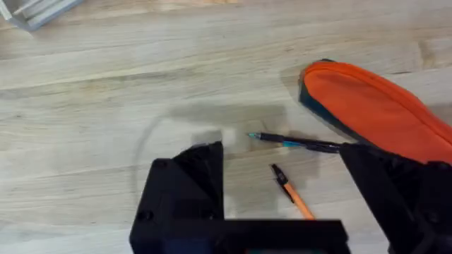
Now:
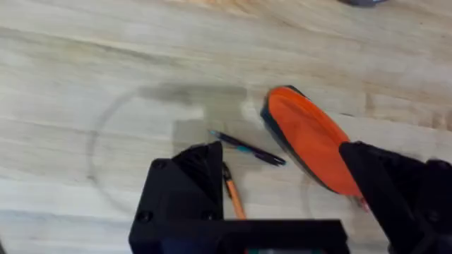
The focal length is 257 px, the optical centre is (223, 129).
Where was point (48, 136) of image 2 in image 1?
[88, 183]
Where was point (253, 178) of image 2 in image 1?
[313, 174]
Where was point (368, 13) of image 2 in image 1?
out of view
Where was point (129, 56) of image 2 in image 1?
[145, 79]
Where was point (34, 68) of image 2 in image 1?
[59, 118]
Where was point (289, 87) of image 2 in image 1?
[324, 60]
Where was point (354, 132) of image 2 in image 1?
[420, 90]
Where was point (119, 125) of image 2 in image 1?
[153, 153]
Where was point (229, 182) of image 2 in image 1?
[286, 185]
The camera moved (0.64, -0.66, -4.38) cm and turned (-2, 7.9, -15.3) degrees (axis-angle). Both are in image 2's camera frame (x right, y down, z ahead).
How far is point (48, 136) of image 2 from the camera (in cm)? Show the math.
Match in image 1: (88, 183)
Lens distortion: small
With the camera's turn undone = (88, 183) rotated by (2, -7.9, 15.3) degrees = (31, 133)
Shift in x = 31 − 48 = -17 px
Pixels from centre = 31 − 223 = -192 px
Depth = (focal length × move right − pixels from centre × move ahead) / shift = (257 × 0.64 − (-192) × (-4.38)) / (-17) = (164.48 − 840.96) / (-17) = -676.48 / (-17) = 39.8 cm
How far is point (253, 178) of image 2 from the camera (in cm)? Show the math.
Match in image 1: (313, 174)
Lens distortion: small
With the camera's turn undone = (313, 174) rotated by (2, -7.9, 15.3) degrees = (262, 180)
Shift in x = 262 − 253 = 9 px, too small to triangulate
Estimated depth ≈ 44.9 cm
